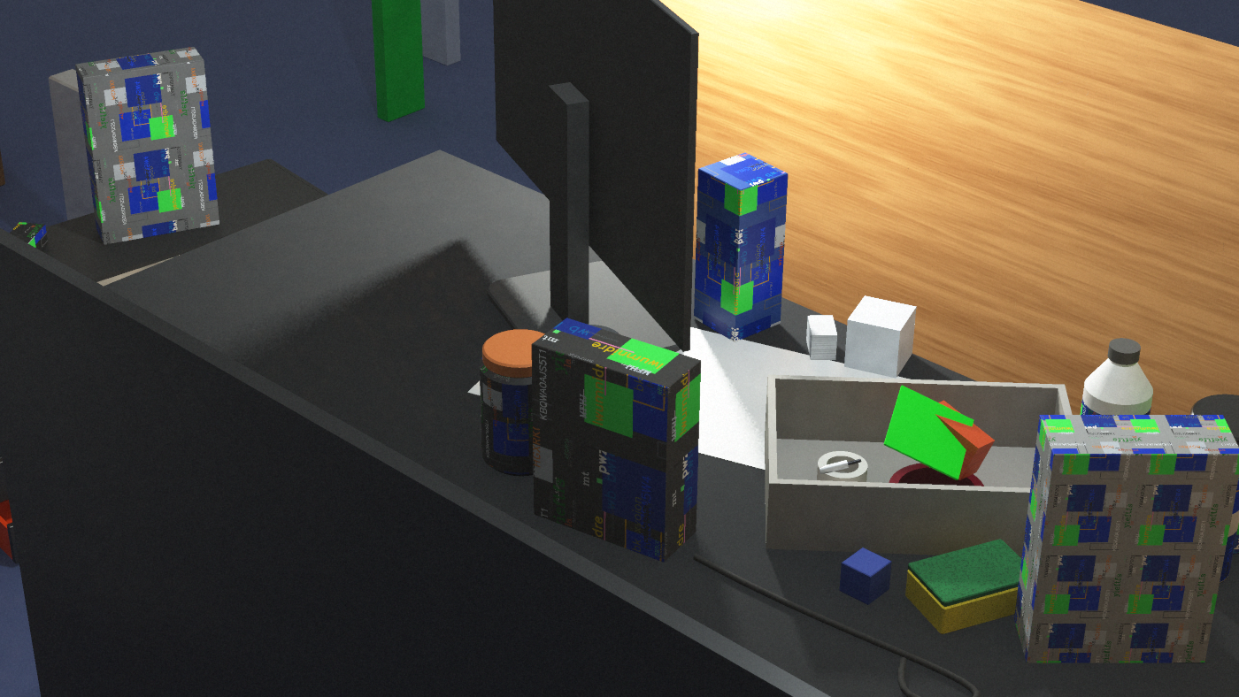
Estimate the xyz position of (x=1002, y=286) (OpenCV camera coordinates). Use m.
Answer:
(0.485, -0.079, 2.696)

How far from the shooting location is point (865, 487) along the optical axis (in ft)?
6.526

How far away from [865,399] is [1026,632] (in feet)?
1.187

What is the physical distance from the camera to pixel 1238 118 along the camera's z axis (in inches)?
93.42

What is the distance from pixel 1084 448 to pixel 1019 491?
0.685 feet

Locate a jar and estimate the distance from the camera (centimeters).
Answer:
(507, 402), 208.8 centimeters

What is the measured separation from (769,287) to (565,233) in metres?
0.238

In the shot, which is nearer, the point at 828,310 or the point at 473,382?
the point at 473,382

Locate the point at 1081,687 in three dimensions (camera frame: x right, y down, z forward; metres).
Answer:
(0.403, 0.296, 1.854)

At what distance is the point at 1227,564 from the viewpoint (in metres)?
1.975

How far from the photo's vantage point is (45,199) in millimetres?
4681

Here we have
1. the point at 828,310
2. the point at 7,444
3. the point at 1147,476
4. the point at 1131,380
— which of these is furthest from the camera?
the point at 828,310

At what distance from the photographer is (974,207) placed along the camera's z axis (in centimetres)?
268.0

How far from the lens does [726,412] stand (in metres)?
2.244

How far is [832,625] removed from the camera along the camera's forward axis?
1.923m

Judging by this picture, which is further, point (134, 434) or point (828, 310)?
point (828, 310)

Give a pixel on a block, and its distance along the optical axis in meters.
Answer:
(880, 336), 2.292 meters

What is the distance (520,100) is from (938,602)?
2.817ft

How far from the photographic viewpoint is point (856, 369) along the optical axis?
2.323m
